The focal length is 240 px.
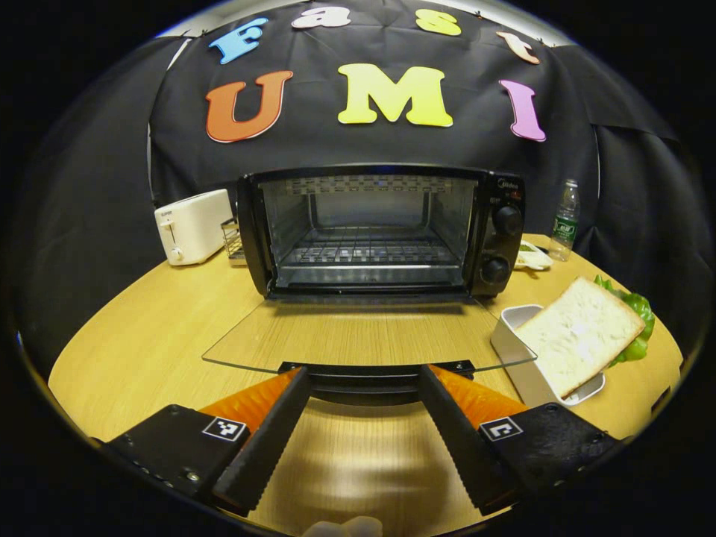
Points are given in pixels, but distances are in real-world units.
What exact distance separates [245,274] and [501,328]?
38.9 centimetres

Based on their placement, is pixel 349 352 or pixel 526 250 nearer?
pixel 349 352

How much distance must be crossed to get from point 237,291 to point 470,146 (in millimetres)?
667

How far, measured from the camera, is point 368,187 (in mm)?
228

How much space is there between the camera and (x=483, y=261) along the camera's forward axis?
0.786 ft

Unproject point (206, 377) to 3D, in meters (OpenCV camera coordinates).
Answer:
(-0.153, 0.122, 0.178)

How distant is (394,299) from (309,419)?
0.198 meters

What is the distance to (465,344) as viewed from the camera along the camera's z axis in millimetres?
217

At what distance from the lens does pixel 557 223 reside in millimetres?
359

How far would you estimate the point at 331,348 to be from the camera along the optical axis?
22.7 cm

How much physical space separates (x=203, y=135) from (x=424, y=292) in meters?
0.775

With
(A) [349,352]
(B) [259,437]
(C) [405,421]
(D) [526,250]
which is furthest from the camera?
(D) [526,250]

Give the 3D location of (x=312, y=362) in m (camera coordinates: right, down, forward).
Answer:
(-0.044, 0.102, 0.210)

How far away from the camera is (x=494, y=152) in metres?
0.513

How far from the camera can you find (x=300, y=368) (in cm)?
14.3

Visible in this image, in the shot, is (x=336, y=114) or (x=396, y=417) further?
(x=336, y=114)

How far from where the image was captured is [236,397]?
0.094m

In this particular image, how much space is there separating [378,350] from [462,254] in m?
0.157

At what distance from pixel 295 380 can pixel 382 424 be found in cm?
8.6

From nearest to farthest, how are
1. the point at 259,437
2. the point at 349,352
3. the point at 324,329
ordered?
the point at 259,437 → the point at 349,352 → the point at 324,329

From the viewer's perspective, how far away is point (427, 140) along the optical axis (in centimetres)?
51.9

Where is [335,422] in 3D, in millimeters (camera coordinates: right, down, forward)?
(-19, 136, 148)
